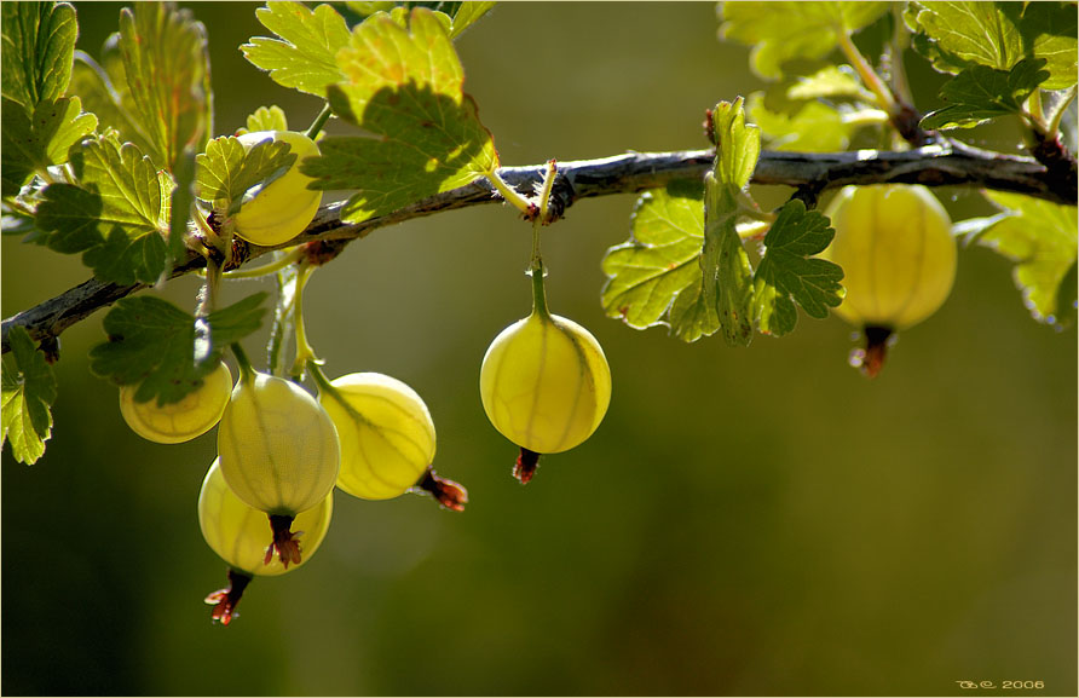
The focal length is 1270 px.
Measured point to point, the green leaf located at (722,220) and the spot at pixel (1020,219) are 3.3 inches apart.
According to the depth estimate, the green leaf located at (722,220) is 6.2 inches from the camera.
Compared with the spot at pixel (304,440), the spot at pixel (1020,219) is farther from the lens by 2.5 inches.
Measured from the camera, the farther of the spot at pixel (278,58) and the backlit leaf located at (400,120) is the spot at pixel (278,58).
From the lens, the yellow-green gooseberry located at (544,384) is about 6.3 inches away.
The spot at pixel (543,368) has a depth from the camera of 6.3 inches.
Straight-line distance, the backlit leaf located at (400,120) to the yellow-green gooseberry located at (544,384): 1.5 inches.
